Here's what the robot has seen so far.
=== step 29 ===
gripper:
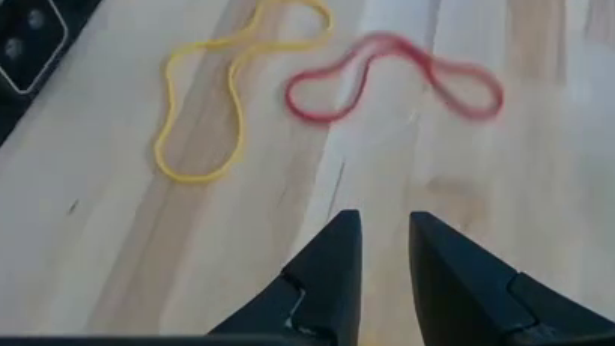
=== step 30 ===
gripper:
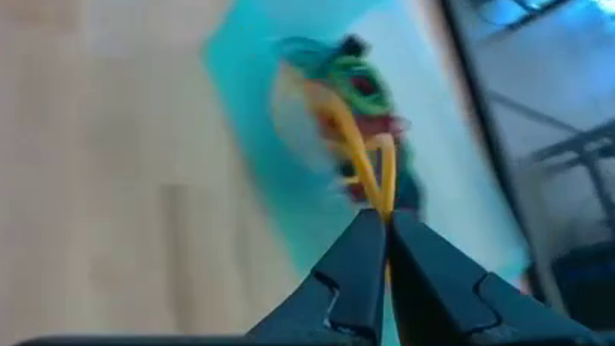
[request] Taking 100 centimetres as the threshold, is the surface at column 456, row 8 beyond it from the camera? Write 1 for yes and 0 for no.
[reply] 0
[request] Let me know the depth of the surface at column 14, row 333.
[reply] I'd estimate 20.8 centimetres.
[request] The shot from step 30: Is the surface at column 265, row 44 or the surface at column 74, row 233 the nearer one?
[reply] I'd say the surface at column 74, row 233.
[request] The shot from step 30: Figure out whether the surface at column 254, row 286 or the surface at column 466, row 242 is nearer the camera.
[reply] The nearer one is the surface at column 254, row 286.
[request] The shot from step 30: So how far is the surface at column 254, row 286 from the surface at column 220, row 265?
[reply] Looks like 2.5 centimetres.
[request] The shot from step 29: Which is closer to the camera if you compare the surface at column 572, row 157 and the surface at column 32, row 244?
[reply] The surface at column 32, row 244.
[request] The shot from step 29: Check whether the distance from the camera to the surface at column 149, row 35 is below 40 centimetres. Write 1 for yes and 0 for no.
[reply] 1
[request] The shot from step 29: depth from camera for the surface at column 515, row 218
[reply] About 24.3 centimetres from the camera.
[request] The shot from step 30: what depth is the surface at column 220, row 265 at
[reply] It's about 28.0 centimetres away.
